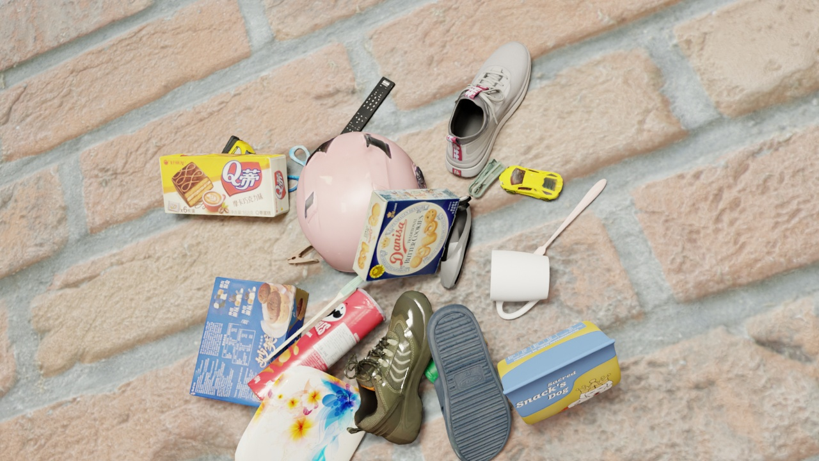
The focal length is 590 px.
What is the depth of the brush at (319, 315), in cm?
96.0
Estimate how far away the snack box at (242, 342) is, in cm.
101.2
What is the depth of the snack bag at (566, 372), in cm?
81.9
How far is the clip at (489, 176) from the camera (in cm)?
101.8
